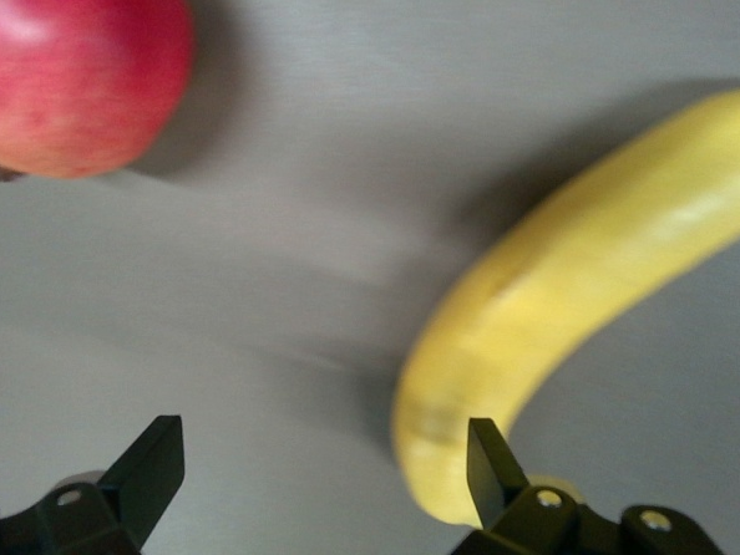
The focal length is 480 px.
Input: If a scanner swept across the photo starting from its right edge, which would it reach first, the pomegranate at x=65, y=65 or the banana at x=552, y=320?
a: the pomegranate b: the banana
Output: b
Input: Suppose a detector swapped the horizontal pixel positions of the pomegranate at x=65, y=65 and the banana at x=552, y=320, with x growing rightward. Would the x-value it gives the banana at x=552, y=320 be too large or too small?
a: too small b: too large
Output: a
